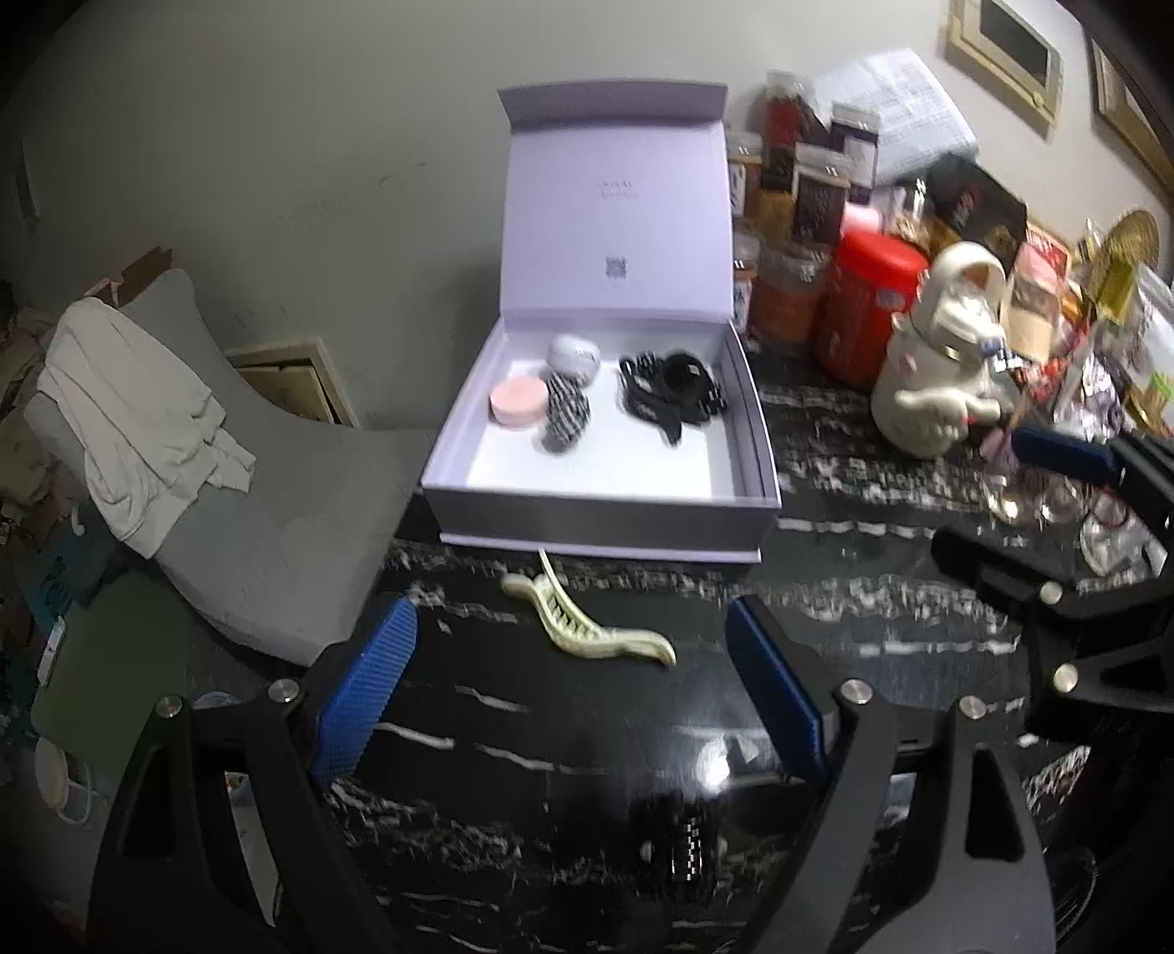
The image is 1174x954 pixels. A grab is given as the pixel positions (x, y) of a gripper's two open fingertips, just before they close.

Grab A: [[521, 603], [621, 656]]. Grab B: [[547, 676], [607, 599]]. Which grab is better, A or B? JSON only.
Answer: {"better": "B", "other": "too_narrow"}

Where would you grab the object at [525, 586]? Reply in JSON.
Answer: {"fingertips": [[550, 662], [600, 613]]}

